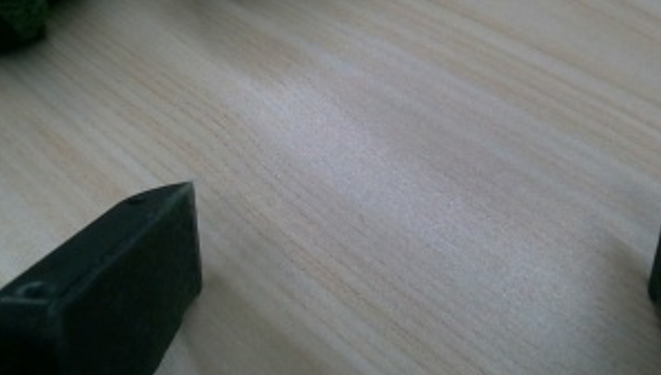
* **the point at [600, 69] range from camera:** 11.6 cm
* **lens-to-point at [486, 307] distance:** 9.5 cm
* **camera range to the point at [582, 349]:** 9.0 cm
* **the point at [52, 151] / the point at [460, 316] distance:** 10.0 cm
